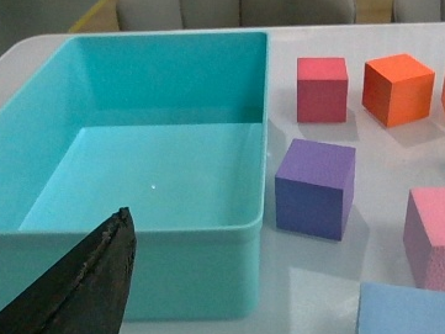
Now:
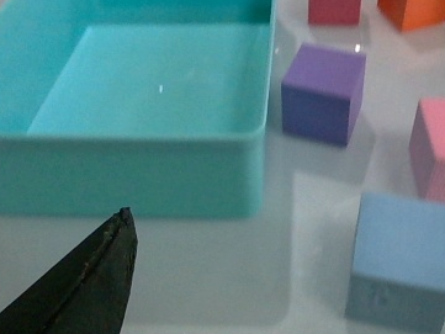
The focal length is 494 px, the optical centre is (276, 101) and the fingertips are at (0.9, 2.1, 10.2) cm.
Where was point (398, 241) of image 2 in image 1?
[401, 331]
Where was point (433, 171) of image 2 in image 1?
[430, 260]
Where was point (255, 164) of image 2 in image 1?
[252, 257]
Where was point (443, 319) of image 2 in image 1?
out of view
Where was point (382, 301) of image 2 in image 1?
out of view
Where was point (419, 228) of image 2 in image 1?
[422, 318]
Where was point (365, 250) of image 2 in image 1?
out of view
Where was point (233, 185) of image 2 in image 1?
[230, 280]
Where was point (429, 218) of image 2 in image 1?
[431, 308]
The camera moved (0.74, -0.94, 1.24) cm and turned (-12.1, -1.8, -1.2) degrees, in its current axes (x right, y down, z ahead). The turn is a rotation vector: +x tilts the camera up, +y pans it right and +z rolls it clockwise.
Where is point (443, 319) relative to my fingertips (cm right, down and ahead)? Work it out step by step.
In image 1: out of view, so can't triangulate
Estimated depth ≈ 28.7 cm
Right of the camera ≈ 9.8 cm
Down from the camera ≈ 12.8 cm
Offset = (right, down, depth) - fingertips = (9.8, 12.8, 28.7) - (0.9, 2.1, 10.2) = (8.9, 10.7, 18.5) cm
Between the fingers? no
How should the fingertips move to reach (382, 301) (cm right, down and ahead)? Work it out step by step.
In image 1: out of view, so can't triangulate
Estimated depth ≈ 28.8 cm
Right of the camera = (x - centre x) · depth / focal length = (382 - 276) · 28.8 / 494 = 6.2 cm
Down from the camera = (y - centre y) · depth / focal length = (301 - 101) · 28.8 / 494 = 11.7 cm
Offset = (right, down, depth) - fingertips = (6.2, 11.7, 28.8) - (0.9, 2.1, 10.2) = (5.3, 9.6, 18.6) cm
Between the fingers? no
